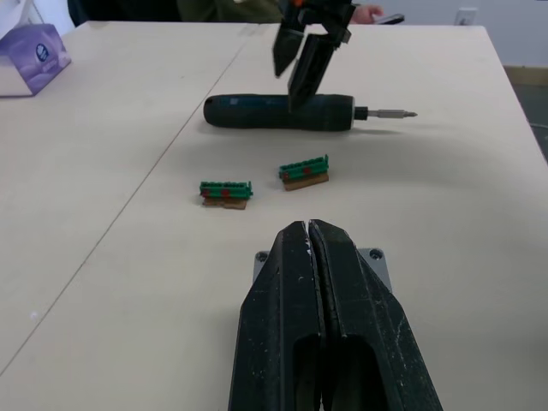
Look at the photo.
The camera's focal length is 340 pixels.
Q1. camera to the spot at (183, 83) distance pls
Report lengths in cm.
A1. 46.1 cm

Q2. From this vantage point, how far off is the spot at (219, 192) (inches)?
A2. 11.1 in

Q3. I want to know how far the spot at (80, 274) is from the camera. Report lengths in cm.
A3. 25.5 cm

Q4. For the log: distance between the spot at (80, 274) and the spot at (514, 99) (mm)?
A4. 460 mm

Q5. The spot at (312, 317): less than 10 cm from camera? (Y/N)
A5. Y

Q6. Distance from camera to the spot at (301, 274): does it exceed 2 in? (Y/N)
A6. Y

